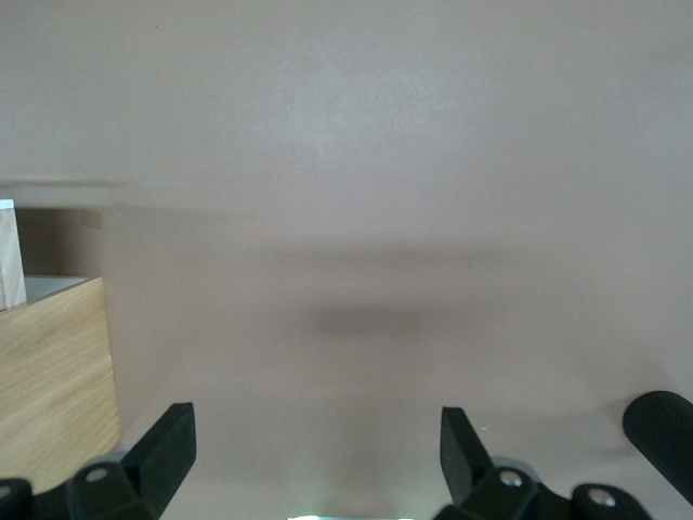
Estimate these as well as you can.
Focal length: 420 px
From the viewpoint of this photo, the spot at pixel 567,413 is 597 mm away.
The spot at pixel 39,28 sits 509 mm from the camera.
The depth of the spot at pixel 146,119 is 528 mm.
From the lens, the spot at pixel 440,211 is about 540 mm away.
